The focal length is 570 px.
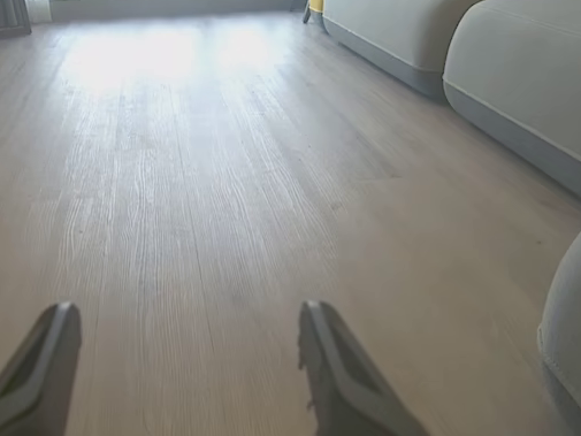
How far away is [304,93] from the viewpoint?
1956mm

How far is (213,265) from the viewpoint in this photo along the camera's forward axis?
1.028 metres

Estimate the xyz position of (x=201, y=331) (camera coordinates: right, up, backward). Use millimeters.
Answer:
(-139, -178, -868)

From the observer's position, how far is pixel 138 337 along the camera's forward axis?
84.6 centimetres

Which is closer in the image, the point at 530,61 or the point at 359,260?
the point at 359,260

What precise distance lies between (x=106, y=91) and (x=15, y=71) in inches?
21.27

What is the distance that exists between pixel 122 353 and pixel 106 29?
2.526 m

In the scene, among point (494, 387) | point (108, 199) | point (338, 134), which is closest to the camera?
point (494, 387)

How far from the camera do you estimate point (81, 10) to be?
3148 mm

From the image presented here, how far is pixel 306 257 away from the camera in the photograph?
1068 mm

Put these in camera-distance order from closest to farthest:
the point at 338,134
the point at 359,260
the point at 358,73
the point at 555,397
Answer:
the point at 555,397, the point at 359,260, the point at 338,134, the point at 358,73

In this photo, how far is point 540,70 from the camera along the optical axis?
1318mm

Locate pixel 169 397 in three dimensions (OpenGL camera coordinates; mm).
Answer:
(-164, -245, -742)

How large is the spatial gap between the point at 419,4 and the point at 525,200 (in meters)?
0.798

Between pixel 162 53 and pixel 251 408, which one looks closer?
pixel 251 408

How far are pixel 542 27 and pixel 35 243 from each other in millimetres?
1174

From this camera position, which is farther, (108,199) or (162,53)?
(162,53)

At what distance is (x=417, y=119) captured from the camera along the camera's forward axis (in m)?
1.729

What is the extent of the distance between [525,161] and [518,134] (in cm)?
11.4

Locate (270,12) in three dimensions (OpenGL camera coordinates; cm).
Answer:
(-12.0, 115.9, -326.1)

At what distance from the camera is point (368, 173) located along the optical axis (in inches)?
55.13

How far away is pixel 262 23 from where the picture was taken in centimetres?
297.4

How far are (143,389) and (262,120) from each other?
1110mm
